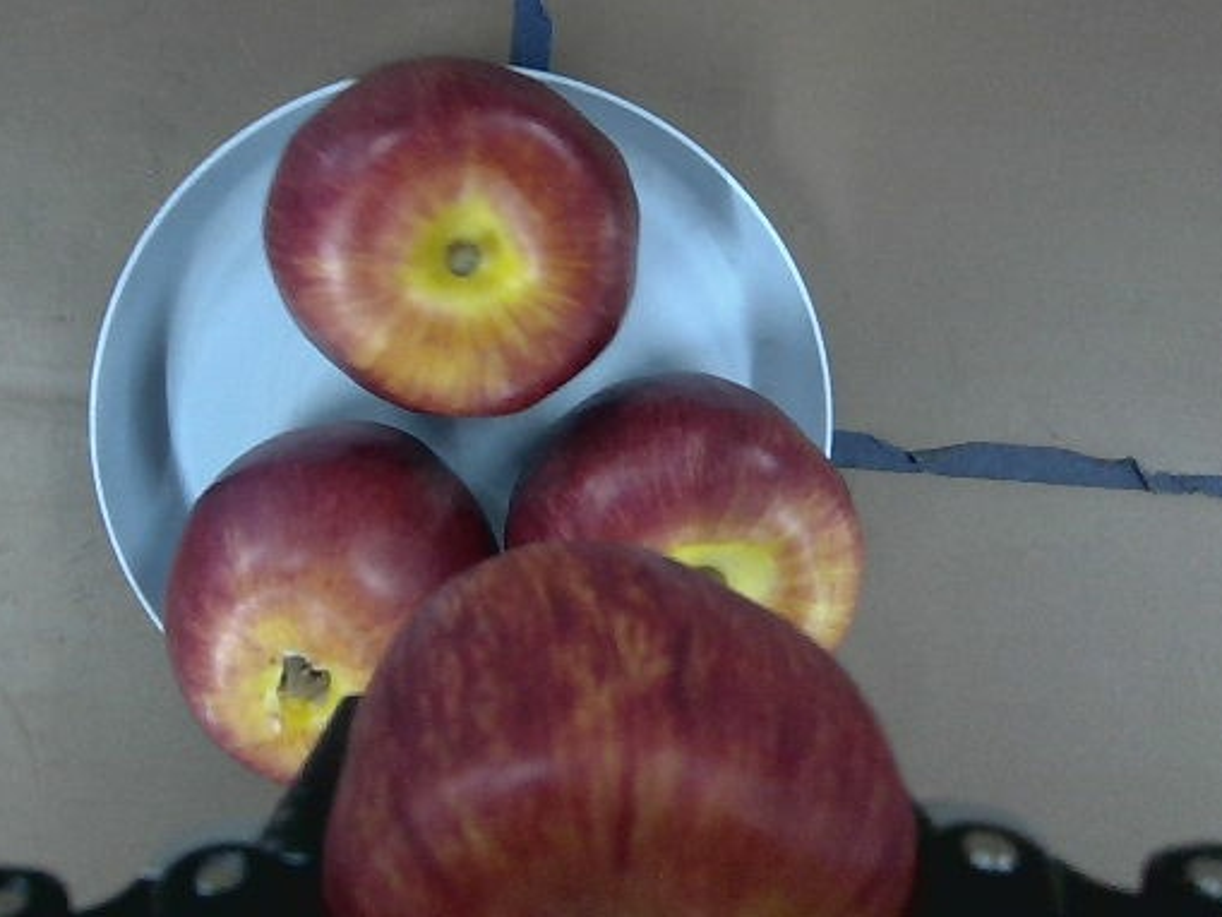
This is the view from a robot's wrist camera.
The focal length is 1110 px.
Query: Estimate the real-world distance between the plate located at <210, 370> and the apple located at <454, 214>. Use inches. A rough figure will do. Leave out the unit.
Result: 4
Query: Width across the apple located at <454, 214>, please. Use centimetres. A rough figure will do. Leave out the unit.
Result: 7
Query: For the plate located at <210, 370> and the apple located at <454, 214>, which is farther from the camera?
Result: plate
